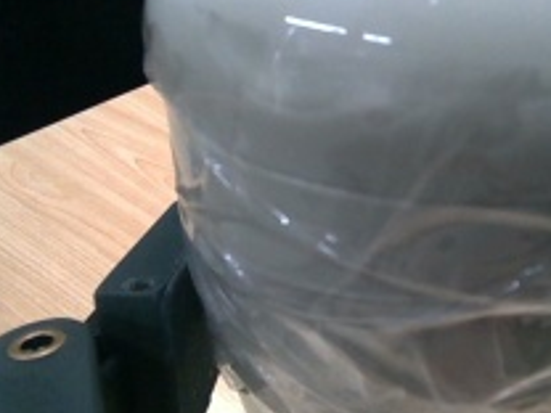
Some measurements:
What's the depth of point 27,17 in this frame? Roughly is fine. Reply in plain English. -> 121 cm.
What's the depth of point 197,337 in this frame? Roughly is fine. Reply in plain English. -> 8 cm.
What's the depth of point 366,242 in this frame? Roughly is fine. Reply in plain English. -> 6 cm.
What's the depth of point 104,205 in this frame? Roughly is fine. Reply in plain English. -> 42 cm.
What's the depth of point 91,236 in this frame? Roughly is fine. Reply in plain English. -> 40 cm.
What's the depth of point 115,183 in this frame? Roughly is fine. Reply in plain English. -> 44 cm.
